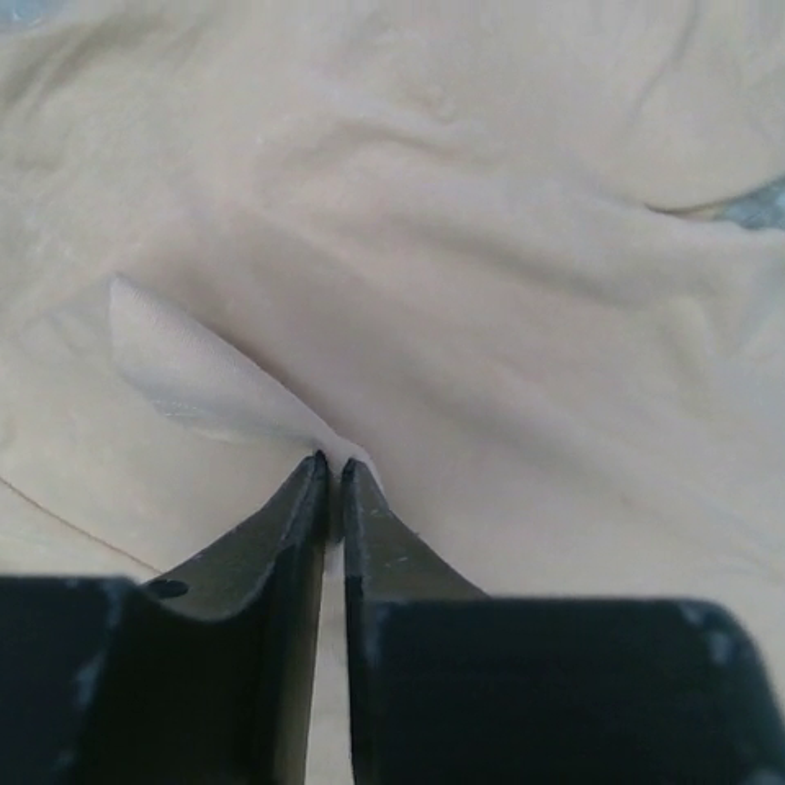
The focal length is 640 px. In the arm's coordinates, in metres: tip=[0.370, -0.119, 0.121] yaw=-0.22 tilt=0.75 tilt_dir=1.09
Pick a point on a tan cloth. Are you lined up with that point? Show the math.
Tan cloth: pixel (401, 205)
Spot straight below the gripper: (282, 396)
Error right in the image ≈ 0.047 m
Error up in the image ≈ 0.075 m
Image right, in the arm's axes = (cos(yaw), sin(yaw)) = (cos(-0.22), sin(-0.22)) = (0.976, -0.218)
Image up, in the arm's axes = (-sin(yaw), cos(yaw)) = (0.218, 0.976)
Move = error right * image right + error up * image up = 0.047 * (0.976, -0.218) + 0.075 * (0.218, 0.976) = (0.062, 0.063) m
New position = tip + move = (0.370, -0.119) + (0.062, 0.063) = (0.432, -0.056) m
Length of the move = sqrt(0.062^2 + 0.063^2) = 0.088 m
Lined up (within 0.02 m)? 0.088 >= 0.02, so no
